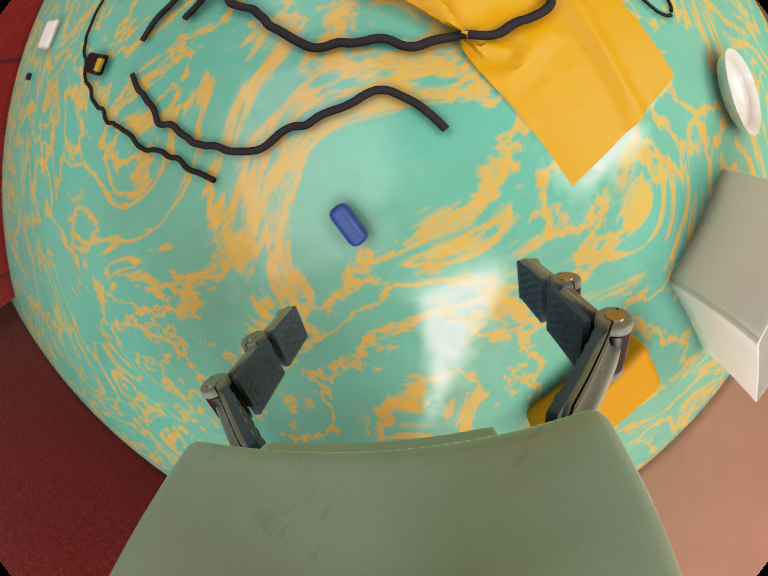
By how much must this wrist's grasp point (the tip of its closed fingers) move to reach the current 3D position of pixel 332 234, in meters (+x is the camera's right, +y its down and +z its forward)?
(-0.084, -0.082, 0.213)

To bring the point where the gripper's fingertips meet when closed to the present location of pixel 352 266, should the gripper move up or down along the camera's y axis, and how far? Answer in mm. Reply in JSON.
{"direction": "up", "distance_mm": 39}

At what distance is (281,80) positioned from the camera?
0.980 ft

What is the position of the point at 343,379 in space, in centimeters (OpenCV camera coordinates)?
(-7.2, 16.3, 48.4)

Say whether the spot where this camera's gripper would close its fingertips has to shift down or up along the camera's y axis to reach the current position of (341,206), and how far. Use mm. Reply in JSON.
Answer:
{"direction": "up", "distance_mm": 110}

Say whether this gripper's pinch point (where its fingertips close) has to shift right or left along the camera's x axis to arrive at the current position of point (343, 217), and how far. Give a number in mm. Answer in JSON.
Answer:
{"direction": "left", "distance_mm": 63}

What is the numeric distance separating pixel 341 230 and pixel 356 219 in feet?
0.077

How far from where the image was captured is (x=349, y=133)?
1.070 feet

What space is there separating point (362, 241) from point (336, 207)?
55mm

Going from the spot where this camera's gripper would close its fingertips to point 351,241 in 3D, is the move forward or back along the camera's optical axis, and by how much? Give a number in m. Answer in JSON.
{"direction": "forward", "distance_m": 0.186}

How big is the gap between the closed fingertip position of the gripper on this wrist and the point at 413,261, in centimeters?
22.4

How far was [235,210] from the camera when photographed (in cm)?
37.8

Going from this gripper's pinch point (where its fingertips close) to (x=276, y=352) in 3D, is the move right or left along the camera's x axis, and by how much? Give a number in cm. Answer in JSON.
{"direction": "left", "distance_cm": 7.5}

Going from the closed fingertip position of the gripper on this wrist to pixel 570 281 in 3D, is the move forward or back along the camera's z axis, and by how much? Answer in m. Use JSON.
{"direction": "back", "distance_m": 0.059}

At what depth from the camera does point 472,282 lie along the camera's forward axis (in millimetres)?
392

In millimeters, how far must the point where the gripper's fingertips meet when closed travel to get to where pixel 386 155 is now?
242

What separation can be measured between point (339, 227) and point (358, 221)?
1.00 inches

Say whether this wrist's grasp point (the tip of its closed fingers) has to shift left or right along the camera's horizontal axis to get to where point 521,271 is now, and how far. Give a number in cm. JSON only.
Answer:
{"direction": "right", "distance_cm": 6.5}

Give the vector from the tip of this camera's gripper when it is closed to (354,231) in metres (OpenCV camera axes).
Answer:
(-0.050, -0.079, 0.180)

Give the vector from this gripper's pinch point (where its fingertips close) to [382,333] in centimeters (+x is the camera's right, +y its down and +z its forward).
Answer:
(-1.5, 6.2, 26.8)
